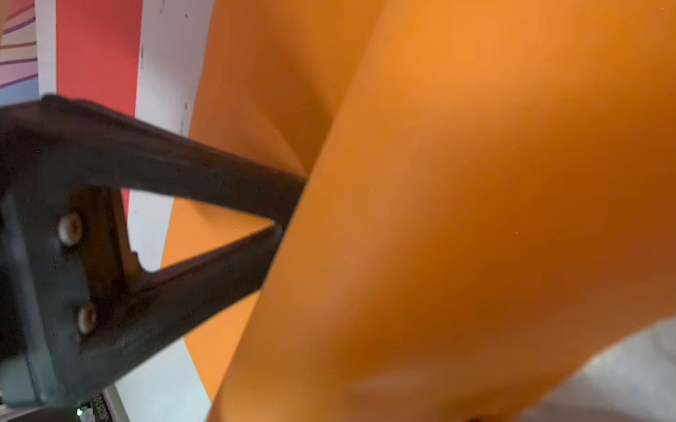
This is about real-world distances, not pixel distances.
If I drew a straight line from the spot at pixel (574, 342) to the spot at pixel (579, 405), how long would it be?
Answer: Straight-line distance, the spot at pixel (574, 342) to the spot at pixel (579, 405): 1.1 centimetres.
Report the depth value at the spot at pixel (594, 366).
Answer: Along the camera's viewing axis, the spot at pixel (594, 366) is 8.5 centimetres out.
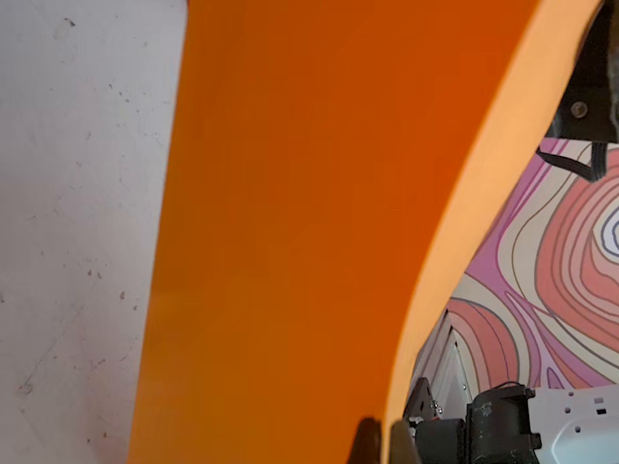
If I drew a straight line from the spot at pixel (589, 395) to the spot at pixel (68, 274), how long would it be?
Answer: Straight-line distance, the spot at pixel (589, 395) to the spot at pixel (68, 274): 43.4 centimetres.
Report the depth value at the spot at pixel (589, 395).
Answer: Along the camera's viewing axis, the spot at pixel (589, 395) is 40.2 centimetres out.
